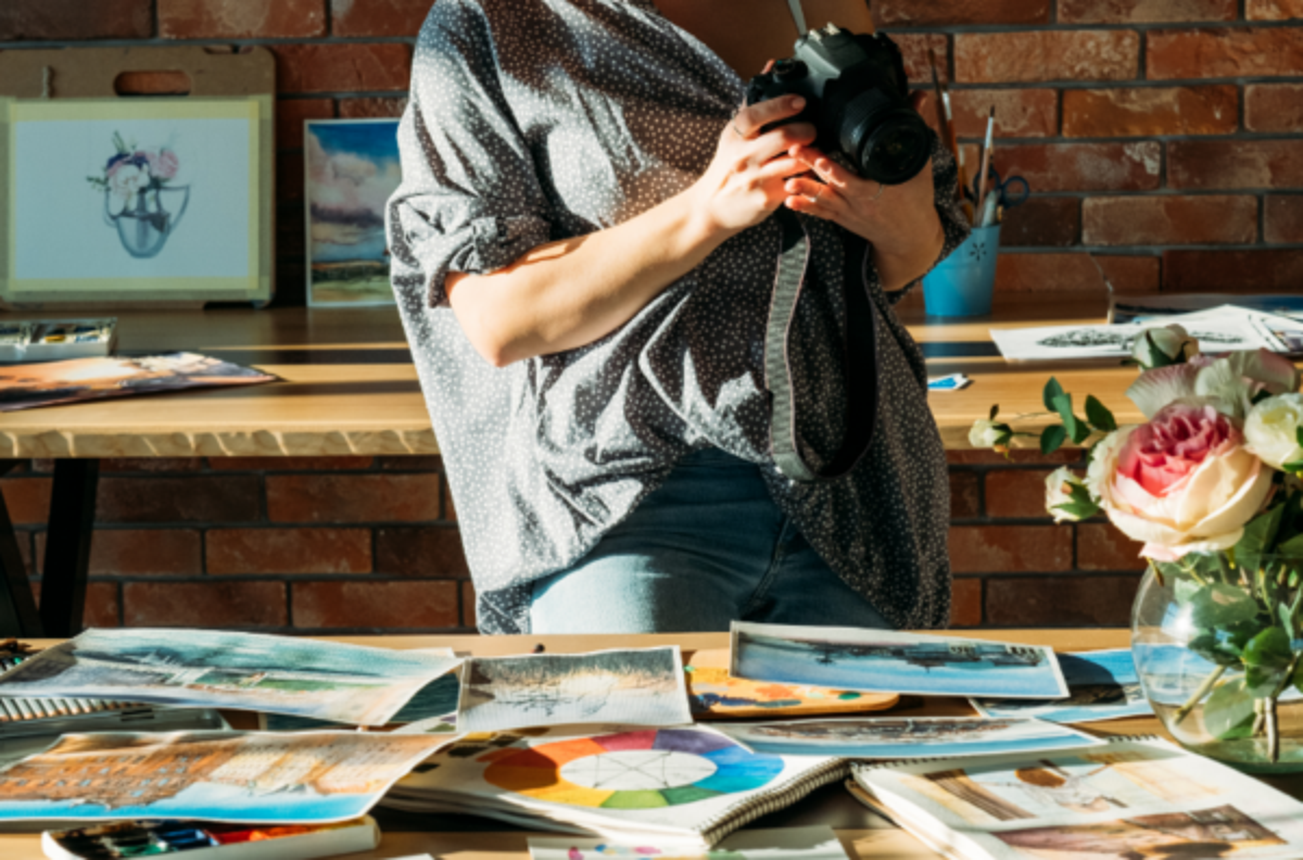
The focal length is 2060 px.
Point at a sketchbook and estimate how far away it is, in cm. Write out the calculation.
Pixel: (611, 782)
Edge pixels: (398, 782), (845, 774)
Size in the image = √((845 − 398)² + (782 − 774)²) = 447 px
Actual size ≈ 29.1 cm
Distance from the camera = focal length × actual size / size in the image = 2060 × 29.1 / 447 = 134.1 cm
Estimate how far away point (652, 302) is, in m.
1.812
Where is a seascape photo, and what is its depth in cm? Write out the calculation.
Pixel: (906, 739)
Edge pixels: (719, 730), (1093, 739)
Size in the image = √((1093 − 719)² + (739 − 730)²) = 374 px
Actual size ≈ 25.3 cm
Distance from the camera = focal length × actual size / size in the image = 2060 × 25.3 / 374 = 139.4 cm
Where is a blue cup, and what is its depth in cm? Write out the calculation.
Pixel: (965, 276)
Edge pixels: (937, 315), (997, 224)
Size in the image = √((997 − 937)² + (315 − 224)²) = 109 px
Actual size ≈ 13.7 cm
Distance from the camera = focal length × actual size / size in the image = 2060 × 13.7 / 109 = 258.9 cm
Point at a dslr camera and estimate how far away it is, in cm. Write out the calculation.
Pixel: (852, 100)
Edge pixels: (795, 51), (926, 163)
Size in the image = √((926 − 795)² + (163 − 51)²) = 172 px
Actual size ≈ 14.1 cm
Distance from the camera = focal length × actual size / size in the image = 2060 × 14.1 / 172 = 168.9 cm
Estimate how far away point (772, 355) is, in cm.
178.3
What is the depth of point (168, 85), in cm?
281.9
